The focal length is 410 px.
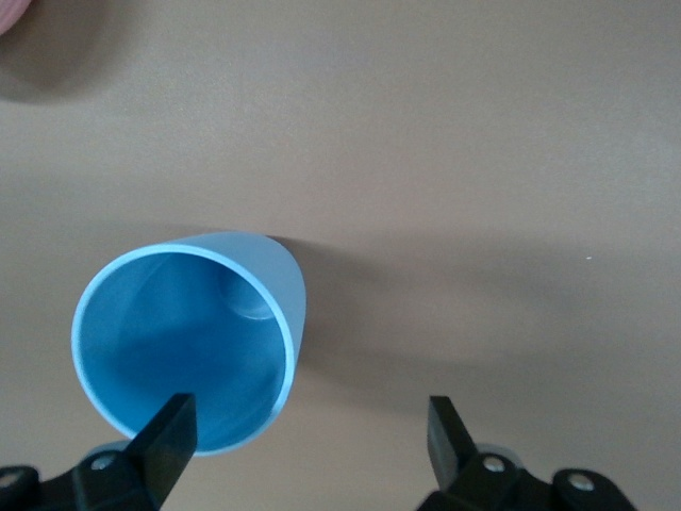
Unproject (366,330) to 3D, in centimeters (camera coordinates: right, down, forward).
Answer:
(1.4, 4.4, 24.8)

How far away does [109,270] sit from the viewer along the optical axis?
0.139m

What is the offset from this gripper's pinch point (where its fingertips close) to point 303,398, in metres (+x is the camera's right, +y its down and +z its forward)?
(-0.014, 0.029, 0.095)

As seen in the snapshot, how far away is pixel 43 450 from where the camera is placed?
0.276 m

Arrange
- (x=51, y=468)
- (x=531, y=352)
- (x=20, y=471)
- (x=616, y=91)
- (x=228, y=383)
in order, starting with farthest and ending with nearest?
(x=51, y=468) → (x=531, y=352) → (x=616, y=91) → (x=228, y=383) → (x=20, y=471)

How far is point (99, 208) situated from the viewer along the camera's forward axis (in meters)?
0.240

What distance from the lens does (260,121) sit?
0.226m

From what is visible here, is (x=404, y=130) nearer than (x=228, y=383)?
No

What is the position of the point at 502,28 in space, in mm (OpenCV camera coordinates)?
(83, -119, 211)

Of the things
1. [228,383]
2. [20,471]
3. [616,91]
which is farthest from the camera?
[616,91]

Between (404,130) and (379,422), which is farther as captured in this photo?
(379,422)

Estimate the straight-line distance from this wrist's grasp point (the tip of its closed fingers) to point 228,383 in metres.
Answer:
0.054

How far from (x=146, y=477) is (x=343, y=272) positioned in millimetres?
149

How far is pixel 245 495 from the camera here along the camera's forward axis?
0.275 meters

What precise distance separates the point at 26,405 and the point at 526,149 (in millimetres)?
349

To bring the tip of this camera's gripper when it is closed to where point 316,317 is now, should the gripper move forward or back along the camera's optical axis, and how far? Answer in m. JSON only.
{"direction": "forward", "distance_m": 0.083}

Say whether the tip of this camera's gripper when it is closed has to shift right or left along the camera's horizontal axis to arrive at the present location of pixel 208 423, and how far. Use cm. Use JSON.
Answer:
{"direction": "left", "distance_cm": 4.4}

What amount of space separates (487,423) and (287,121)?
218mm

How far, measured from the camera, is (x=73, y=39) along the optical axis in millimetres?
221

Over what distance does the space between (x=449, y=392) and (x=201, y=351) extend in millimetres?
149

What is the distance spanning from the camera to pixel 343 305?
9.65 inches

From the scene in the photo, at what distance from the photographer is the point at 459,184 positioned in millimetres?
228

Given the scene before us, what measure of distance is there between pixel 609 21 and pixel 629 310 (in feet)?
0.516

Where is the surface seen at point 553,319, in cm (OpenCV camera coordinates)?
(12.4, 3.7, 24.1)

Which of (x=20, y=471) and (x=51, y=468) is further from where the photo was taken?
(x=51, y=468)

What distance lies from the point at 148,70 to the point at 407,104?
14.2 centimetres

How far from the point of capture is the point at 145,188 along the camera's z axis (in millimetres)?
236
